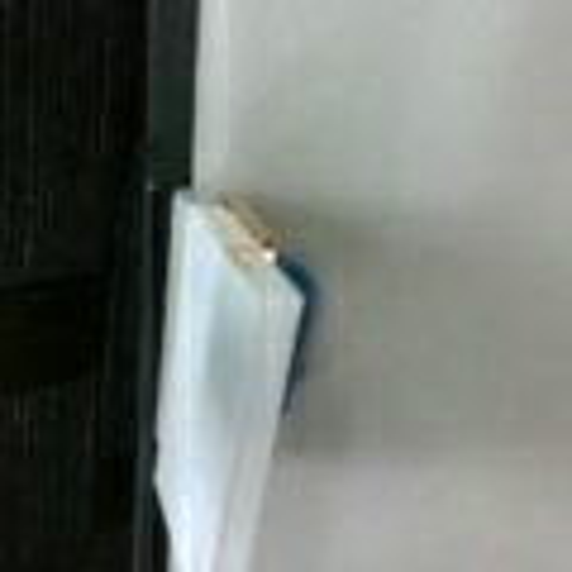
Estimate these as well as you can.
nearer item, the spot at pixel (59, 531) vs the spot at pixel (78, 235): spot at pixel (78, 235)
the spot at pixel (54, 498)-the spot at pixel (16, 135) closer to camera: spot at pixel (16, 135)
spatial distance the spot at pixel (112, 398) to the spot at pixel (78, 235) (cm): 4.7
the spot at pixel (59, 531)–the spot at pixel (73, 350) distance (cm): 5.9
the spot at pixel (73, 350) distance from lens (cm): 17.0
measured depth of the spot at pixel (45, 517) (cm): 19.3
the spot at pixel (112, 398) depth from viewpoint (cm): 18.3
